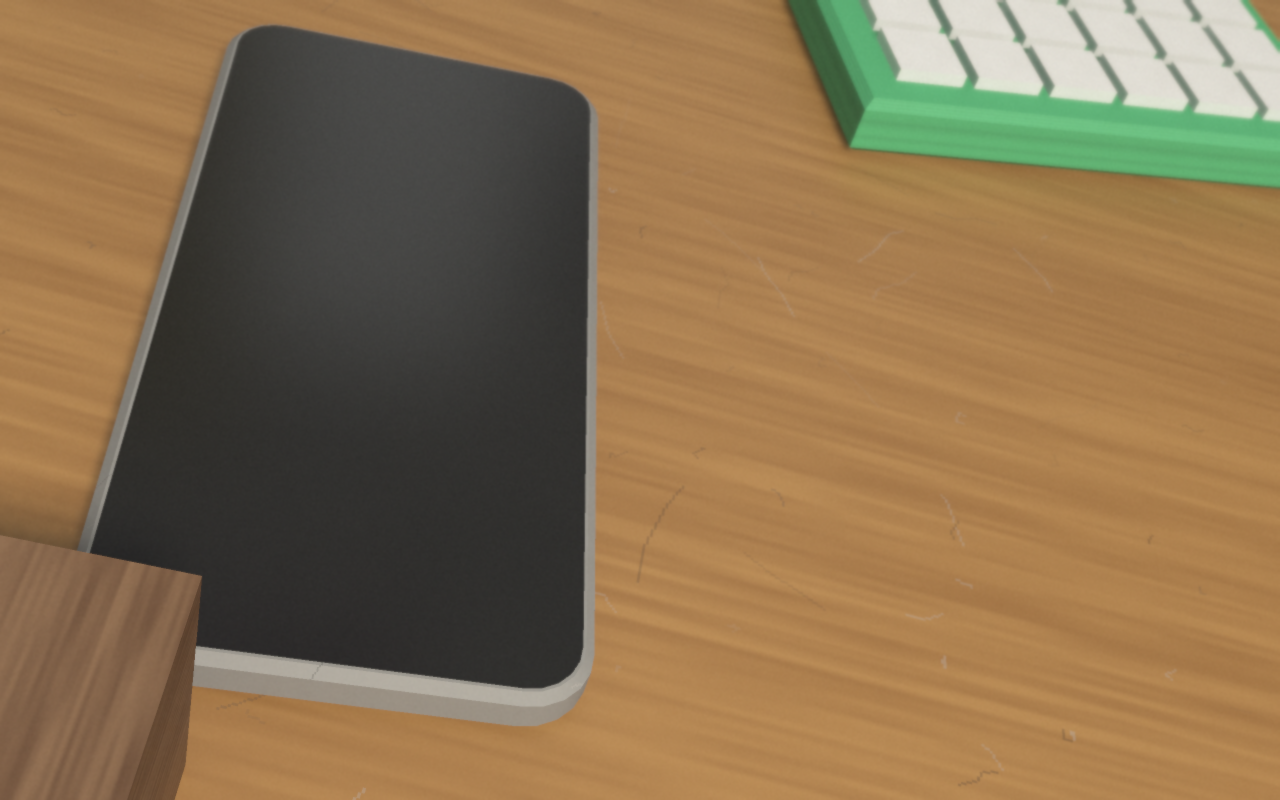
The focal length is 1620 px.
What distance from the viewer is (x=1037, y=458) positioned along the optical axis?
0.980 ft

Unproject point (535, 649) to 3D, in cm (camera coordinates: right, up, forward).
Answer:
(-1.5, -3.6, 23.1)

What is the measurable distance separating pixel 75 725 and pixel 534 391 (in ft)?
0.368

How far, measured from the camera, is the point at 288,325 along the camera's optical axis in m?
0.264

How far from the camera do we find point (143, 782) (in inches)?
6.89

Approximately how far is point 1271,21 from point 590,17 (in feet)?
0.677

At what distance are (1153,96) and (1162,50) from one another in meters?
0.025

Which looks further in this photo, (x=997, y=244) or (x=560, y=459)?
(x=997, y=244)

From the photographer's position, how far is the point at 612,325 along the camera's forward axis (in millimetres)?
296

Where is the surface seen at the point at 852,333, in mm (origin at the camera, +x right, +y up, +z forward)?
(41, 13, 311)

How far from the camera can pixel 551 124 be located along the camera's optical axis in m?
0.320

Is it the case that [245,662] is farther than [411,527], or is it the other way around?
[411,527]

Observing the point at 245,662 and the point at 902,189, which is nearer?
the point at 245,662

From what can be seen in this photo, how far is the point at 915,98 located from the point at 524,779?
187mm

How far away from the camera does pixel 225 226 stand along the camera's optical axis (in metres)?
0.277

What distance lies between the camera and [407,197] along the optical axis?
294 millimetres

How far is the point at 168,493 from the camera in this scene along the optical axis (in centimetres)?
23.4
